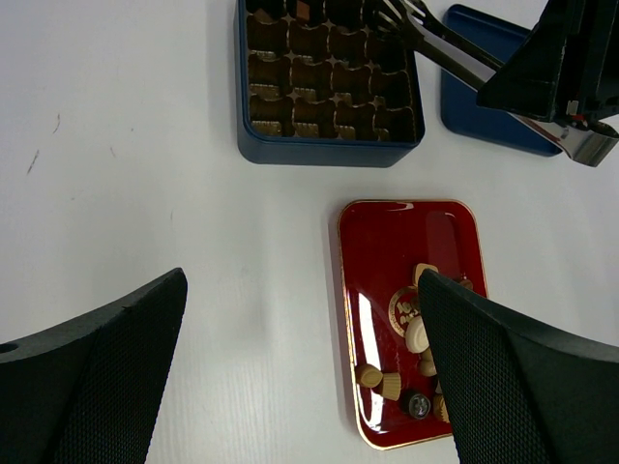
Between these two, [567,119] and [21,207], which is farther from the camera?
[21,207]

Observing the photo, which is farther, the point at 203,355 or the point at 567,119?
the point at 203,355

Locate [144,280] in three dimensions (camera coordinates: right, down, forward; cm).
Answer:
(-14.7, 4.1, 33.6)

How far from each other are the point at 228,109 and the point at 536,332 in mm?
366

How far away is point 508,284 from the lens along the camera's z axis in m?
0.441

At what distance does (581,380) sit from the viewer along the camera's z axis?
0.062 metres

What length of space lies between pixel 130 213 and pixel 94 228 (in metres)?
0.032

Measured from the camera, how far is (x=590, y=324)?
0.463 metres

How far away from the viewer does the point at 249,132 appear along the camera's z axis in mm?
337

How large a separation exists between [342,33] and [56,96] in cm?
28.7

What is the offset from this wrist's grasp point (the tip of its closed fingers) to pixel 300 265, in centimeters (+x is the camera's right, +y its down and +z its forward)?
(-0.7, 1.3, 22.8)

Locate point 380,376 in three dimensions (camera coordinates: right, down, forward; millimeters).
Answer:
(67, 135, 360)

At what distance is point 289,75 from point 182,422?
1.096ft

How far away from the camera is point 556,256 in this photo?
0.469 meters

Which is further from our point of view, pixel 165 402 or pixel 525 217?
pixel 525 217

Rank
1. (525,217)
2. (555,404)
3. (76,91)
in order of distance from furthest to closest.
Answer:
(525,217)
(76,91)
(555,404)

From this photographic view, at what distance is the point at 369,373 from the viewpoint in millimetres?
358

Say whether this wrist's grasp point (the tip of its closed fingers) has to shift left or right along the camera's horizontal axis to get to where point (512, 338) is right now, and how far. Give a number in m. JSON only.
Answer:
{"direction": "right", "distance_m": 0.048}

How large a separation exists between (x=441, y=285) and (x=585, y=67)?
0.191m

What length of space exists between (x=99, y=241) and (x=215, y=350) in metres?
0.141

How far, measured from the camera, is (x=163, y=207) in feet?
1.159

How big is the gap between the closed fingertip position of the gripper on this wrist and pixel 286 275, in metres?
0.224

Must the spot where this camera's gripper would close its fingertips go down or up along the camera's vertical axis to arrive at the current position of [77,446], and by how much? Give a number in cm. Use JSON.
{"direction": "down", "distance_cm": 2.7}

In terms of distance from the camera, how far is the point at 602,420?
0.059 m

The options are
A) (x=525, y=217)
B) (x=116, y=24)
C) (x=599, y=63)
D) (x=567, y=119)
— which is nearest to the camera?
(x=599, y=63)

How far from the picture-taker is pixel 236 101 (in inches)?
15.13

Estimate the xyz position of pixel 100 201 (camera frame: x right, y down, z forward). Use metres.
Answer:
(-0.189, -0.029, 0.339)
